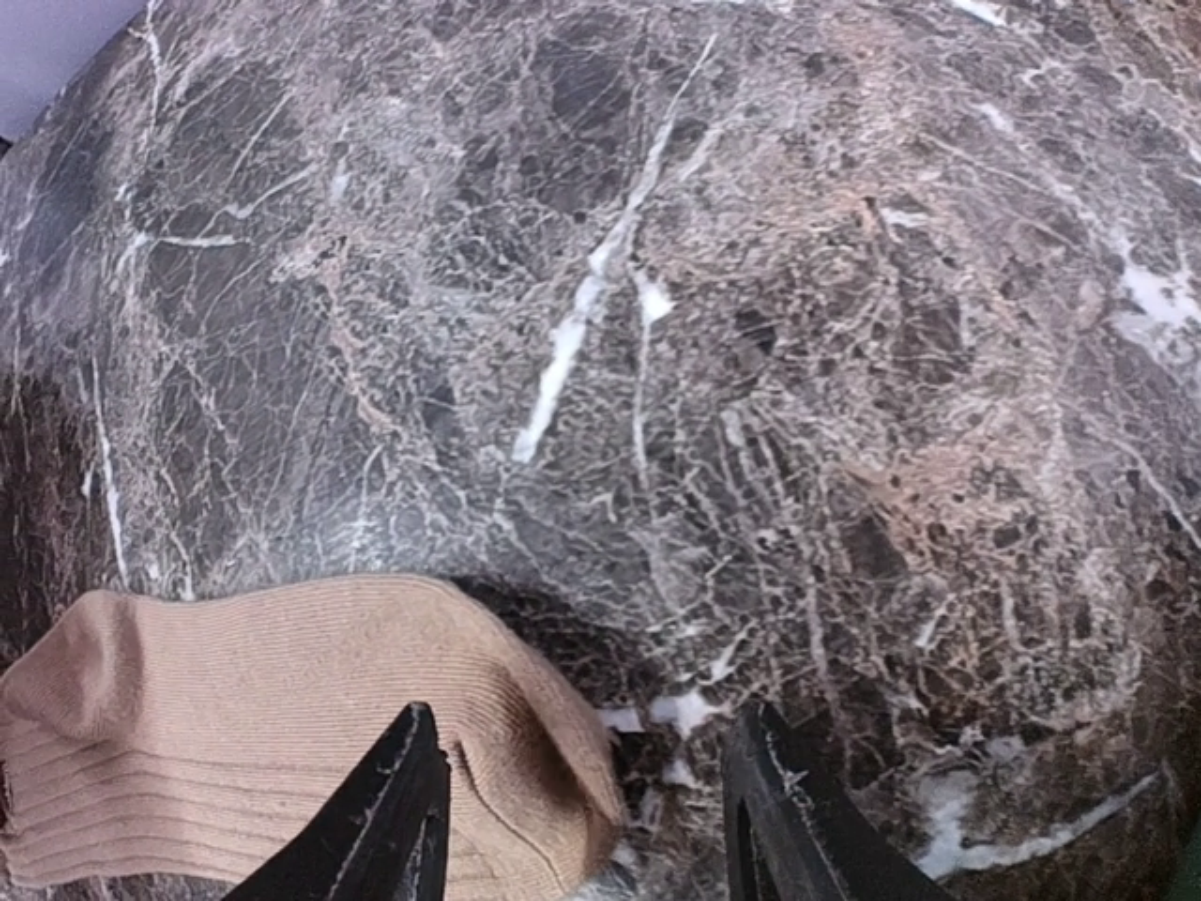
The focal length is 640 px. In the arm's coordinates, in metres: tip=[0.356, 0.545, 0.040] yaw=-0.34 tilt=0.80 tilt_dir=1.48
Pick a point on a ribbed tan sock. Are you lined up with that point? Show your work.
Ribbed tan sock: at (177, 736)
Spot straight below the gripper: (604, 763)
Error right in the image ≈ -0.117 m
Error up in the image ≈ -0.008 m (as if seen from straight overhead; perspective puts the point's pixel above the landing spot)
Image right, in the arm's axes = (cos(yaw), sin(yaw)) = (cos(-0.34), sin(-0.34)) = (0.943, -0.333)
Image up, in the arm's axes = (-sin(yaw), cos(yaw)) = (0.333, 0.943)
Move = error right × image right + error up × image up = -0.117 × (0.943, -0.333) + (-0.008) × (0.333, 0.943) = (-0.113, 0.031) m
Target = tip + move = (0.356, 0.545) + (-0.113, 0.031) = (0.243, 0.576) m
Distance to move = √((-0.113)² + 0.031²) = 0.117 m
Lined up (within 0.02 m)? 0.117 ≥ 0.02, so no
